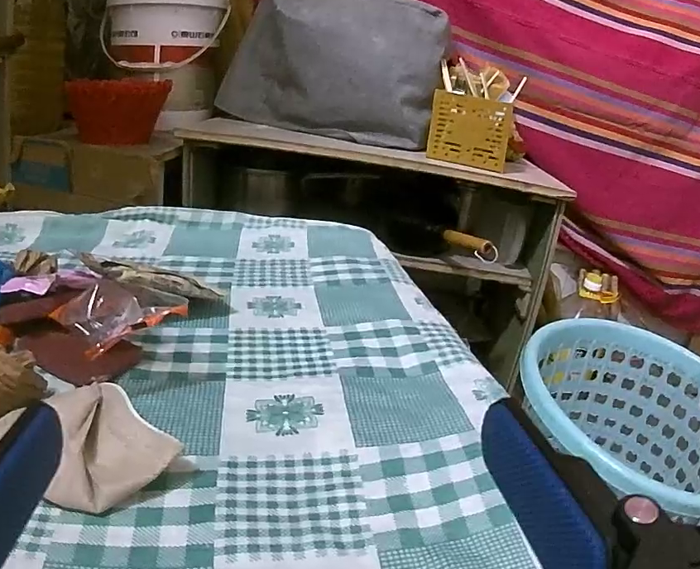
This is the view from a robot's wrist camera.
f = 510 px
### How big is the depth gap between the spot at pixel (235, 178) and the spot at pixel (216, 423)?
~747 millimetres

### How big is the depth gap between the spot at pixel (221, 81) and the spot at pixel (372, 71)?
~228 millimetres

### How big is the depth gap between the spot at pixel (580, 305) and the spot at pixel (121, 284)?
~847 millimetres

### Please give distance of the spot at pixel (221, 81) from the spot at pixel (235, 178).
~302 millimetres

